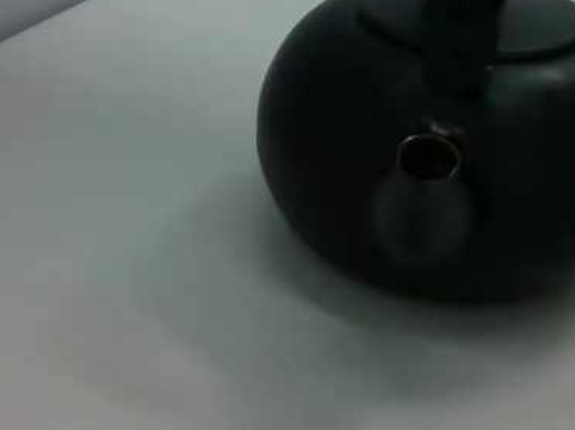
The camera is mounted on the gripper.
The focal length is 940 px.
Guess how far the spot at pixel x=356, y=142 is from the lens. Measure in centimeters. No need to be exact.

About 28cm

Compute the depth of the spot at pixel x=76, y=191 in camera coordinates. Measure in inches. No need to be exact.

About 14in

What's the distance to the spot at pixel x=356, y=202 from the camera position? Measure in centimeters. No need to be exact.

About 29cm

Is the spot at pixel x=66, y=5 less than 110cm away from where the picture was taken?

Yes

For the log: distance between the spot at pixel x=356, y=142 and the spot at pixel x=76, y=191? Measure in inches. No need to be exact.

About 5in

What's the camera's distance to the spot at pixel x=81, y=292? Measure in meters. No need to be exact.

About 0.31m

